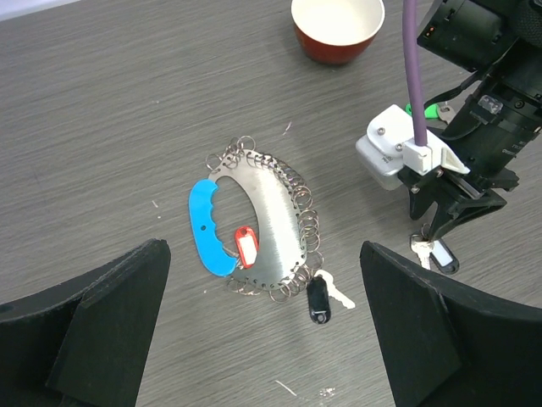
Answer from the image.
(1) Which way should the gripper move sideways to back away from the green-tagged key @ (432,116), right or left, from the camera's view?
1) right 2) left
Solution: 2) left
(2) A scanner reads this picture one horizontal line at a time, beginning with the top line. Which of the green-tagged key @ (432,116) or the red-tagged key @ (246,236) does it reach first?
1) the red-tagged key 2) the green-tagged key
Solution: 2) the green-tagged key
(3) Would someone who claims the green-tagged key @ (432,116) lies left of the image centre be mistaken?
1) no 2) yes
Solution: 2) yes
